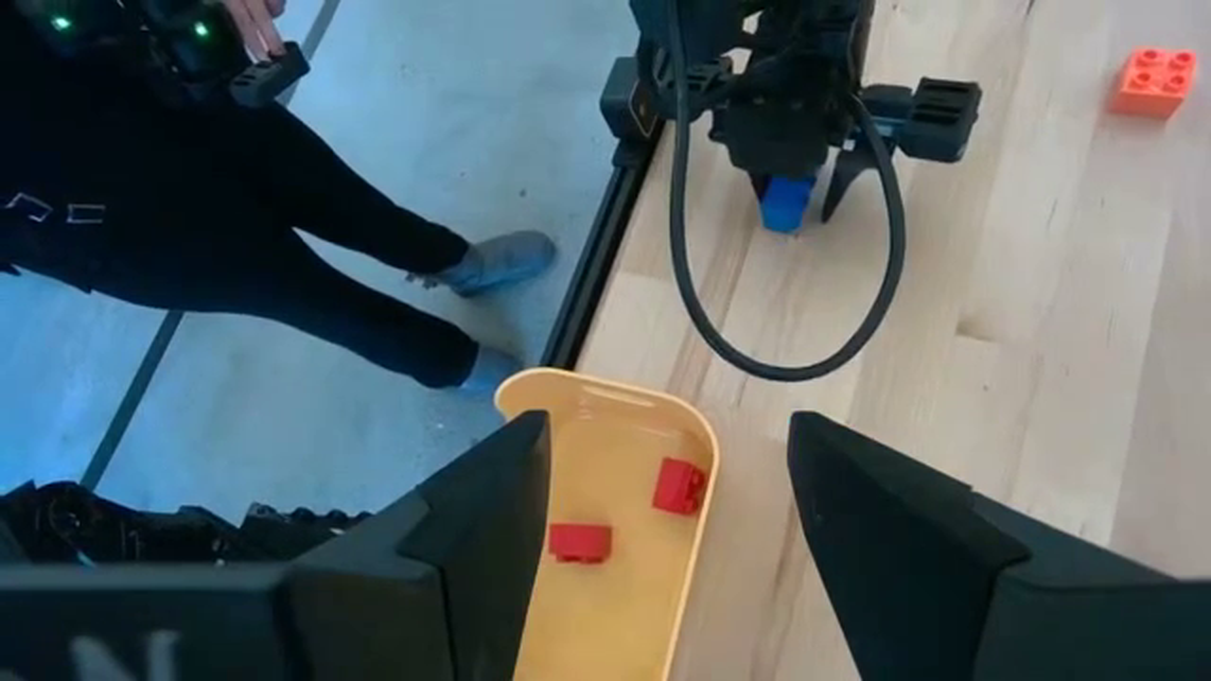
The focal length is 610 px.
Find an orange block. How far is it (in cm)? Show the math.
Location: (1155, 87)
Edges: (1149, 115), (1158, 49)
Size in pixels = sqrt((1158 - 1149)^2 + (115 - 49)^2) = 67 px
Physical size: about 3.8 cm
Depth = focal length * physical size / size in pixels = 610 * 3.8 / 67 = 34.6 cm
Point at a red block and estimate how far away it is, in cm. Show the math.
Location: (684, 479)
Edges: (674, 513), (687, 462)
Size in pixels = sqrt((687 - 674)^2 + (513 - 462)^2) = 53 px
Physical size: about 3.2 cm
Depth = focal length * physical size / size in pixels = 610 * 3.2 / 53 = 36.8 cm
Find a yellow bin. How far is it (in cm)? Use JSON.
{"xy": [608, 608], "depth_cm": 39.5}
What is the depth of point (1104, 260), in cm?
36.4
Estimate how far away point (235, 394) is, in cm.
159.6
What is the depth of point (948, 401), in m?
0.37
